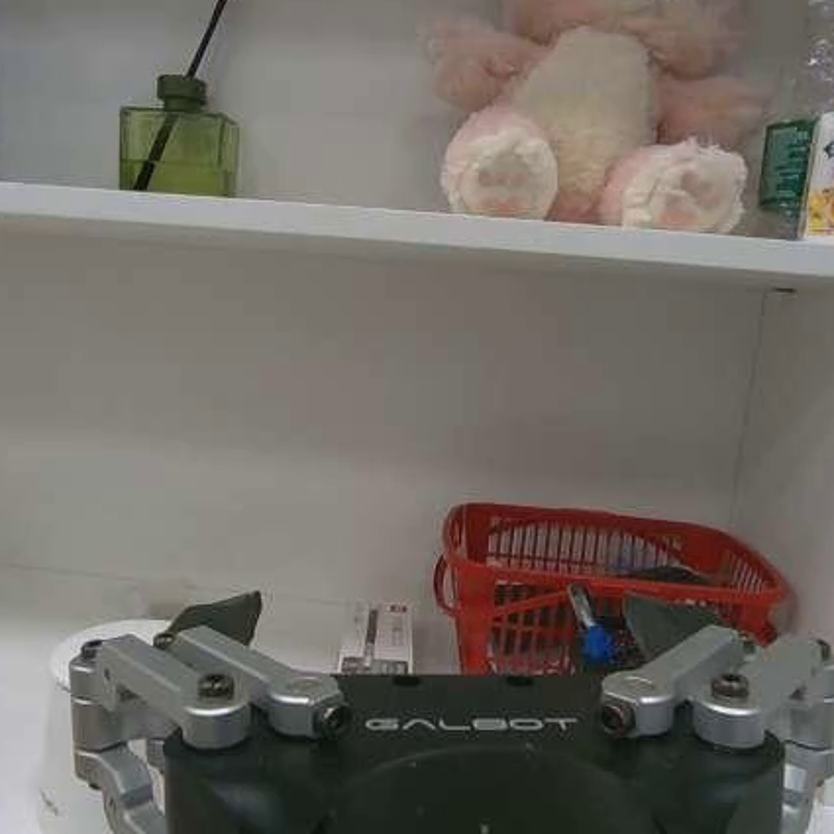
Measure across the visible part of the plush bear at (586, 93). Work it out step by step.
Physical size ≈ 22.4 cm
Edges: (440, 93), (754, 93)
Apparent size = 754 − 440 = 314 px
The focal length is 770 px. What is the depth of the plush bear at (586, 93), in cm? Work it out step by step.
Depth = focal length × physical size / apparent size = 770 × 22.4 / 314 = 54.9 cm
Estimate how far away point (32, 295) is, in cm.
71.4
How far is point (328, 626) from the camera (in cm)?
68.4
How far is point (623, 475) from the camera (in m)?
0.699
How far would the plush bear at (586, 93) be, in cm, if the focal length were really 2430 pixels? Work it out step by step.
Depth = focal length × physical size / apparent size = 2430 × 22.4 / 314 = 173.4 cm
